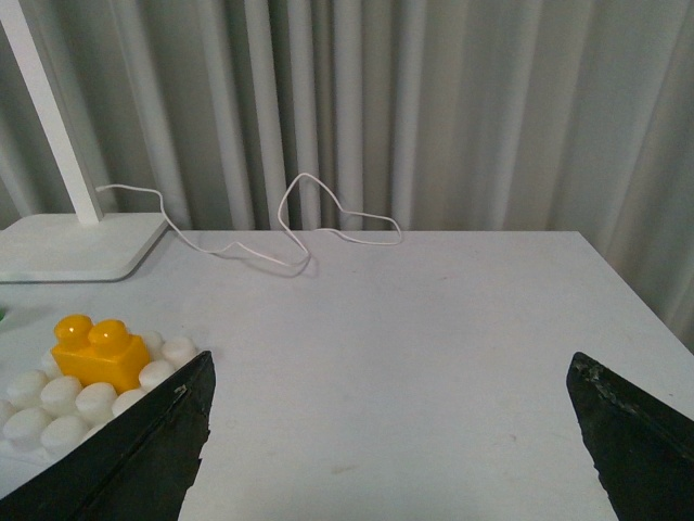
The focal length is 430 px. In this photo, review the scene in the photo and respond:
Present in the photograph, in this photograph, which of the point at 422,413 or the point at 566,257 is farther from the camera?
the point at 566,257

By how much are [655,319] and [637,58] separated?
1.031 ft

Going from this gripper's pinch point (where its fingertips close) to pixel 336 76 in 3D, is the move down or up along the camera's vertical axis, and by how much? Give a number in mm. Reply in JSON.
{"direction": "up", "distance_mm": 254}

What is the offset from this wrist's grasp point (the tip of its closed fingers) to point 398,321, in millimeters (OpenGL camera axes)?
(43, -33, -331)

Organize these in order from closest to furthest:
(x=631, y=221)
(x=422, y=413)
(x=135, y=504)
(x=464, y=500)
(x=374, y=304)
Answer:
(x=135, y=504), (x=464, y=500), (x=422, y=413), (x=374, y=304), (x=631, y=221)

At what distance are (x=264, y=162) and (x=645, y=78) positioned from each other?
482 millimetres

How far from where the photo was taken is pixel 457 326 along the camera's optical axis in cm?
42.4

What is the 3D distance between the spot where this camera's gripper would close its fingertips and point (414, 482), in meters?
0.225

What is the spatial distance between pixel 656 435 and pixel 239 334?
37.9cm

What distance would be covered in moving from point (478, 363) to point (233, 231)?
379 millimetres

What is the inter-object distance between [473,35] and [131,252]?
49.2 cm

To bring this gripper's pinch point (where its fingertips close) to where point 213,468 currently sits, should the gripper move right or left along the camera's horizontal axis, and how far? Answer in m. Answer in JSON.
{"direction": "left", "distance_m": 0.100}

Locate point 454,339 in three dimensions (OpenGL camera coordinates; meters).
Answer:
(0.102, -0.069, -0.408)

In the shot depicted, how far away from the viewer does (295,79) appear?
52.6cm

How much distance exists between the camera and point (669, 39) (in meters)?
0.477

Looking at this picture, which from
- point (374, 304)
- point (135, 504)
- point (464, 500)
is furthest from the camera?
point (374, 304)

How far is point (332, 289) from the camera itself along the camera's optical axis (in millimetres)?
482

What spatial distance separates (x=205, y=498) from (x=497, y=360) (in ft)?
0.842

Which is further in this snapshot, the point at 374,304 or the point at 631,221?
the point at 631,221

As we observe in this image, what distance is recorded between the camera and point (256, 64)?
0.518 meters

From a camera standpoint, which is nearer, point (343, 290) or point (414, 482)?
point (414, 482)

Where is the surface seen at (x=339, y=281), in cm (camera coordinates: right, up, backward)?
(-0.8, -1.8, -49.5)

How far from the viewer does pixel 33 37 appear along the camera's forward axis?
0.464 meters

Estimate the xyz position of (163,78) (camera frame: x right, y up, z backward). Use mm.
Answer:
(-238, 242, -555)

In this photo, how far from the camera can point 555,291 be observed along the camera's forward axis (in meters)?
0.475

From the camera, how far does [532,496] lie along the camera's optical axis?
0.275 meters

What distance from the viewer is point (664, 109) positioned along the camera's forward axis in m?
0.523
